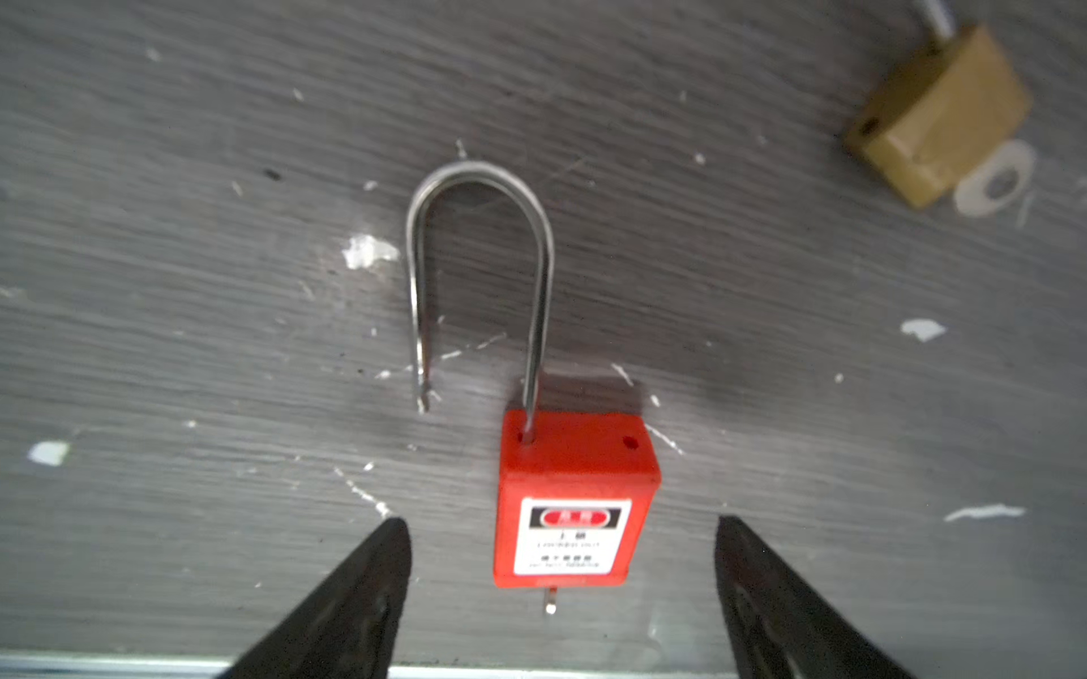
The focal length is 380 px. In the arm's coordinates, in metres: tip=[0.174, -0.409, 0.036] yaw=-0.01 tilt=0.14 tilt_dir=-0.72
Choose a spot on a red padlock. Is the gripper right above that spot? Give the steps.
Red padlock: at (573, 499)
Going straight down, the gripper lands at: (553, 532)
Gap right in the picture ≈ 0.005 m
Gap up in the picture ≈ 0.012 m
Picture right, in the arm's axes = (cos(yaw), sin(yaw)) = (cos(-0.01), sin(-0.01)) = (1.000, -0.010)
Picture up, in the arm's axes = (-sin(yaw), cos(yaw)) = (0.010, 1.000)
Move = gap right · picture right + gap up · picture up = 0.005 · (1.000, -0.010) + 0.012 · (0.010, 1.000) = (0.005, 0.012) m
Goal = tip + move = (0.174, -0.409) + (0.005, 0.012) = (0.179, -0.397) m
Distance to move = √(0.005² + 0.012²) = 0.013 m
Lined up (within 0.02 m)? 0.013 < 0.02, so yes
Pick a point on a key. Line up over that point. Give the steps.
Key: at (550, 603)
Going straight down, the gripper lands at: (553, 532)
Gap right in the picture ≈ 0.001 m
Gap up in the picture ≈ -0.072 m
Picture right, in the arm's axes = (cos(yaw), sin(yaw)) = (cos(-0.01), sin(-0.01)) = (1.000, -0.010)
Picture up, in the arm's axes = (-sin(yaw), cos(yaw)) = (0.010, 1.000)
Move = gap right · picture right + gap up · picture up = 0.001 · (1.000, -0.010) + (-0.072) · (0.010, 1.000) = (0.000, -0.072) m
Goal = tip + move = (0.174, -0.409) + (0.000, -0.072) = (0.174, -0.481) m
Distance to move = √(0.000² + (-0.072)²) = 0.072 m
Lined up before the move (within 0.02 m)? 0.072 ≥ 0.02, so no
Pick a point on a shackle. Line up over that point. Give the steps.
Shackle: at (479, 173)
Going straight down, the gripper lands at: (553, 532)
Gap right in the picture ≈ -0.013 m
Gap up in the picture ≈ 0.078 m
Picture right, in the arm's axes = (cos(yaw), sin(yaw)) = (cos(-0.01), sin(-0.01)) = (1.000, -0.010)
Picture up, in the arm's axes = (-sin(yaw), cos(yaw)) = (0.010, 1.000)
Move = gap right · picture right + gap up · picture up = -0.013 · (1.000, -0.010) + 0.078 · (0.010, 1.000) = (-0.012, 0.078) m
Goal = tip + move = (0.174, -0.409) + (-0.012, 0.078) = (0.162, -0.331) m
Distance to move = √((-0.012)² + 0.078²) = 0.079 m
Lined up before the move (within 0.02 m)? 0.079 ≥ 0.02, so no
